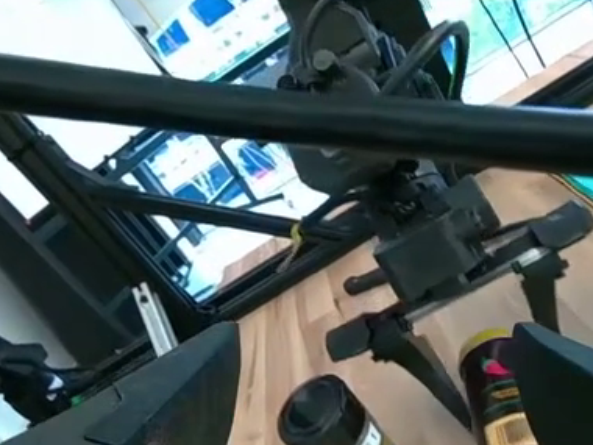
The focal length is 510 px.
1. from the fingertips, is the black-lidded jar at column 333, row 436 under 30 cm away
Yes.
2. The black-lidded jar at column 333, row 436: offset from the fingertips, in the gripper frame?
Left: 1.0 cm, down: 11.2 cm and forward: 10.4 cm.
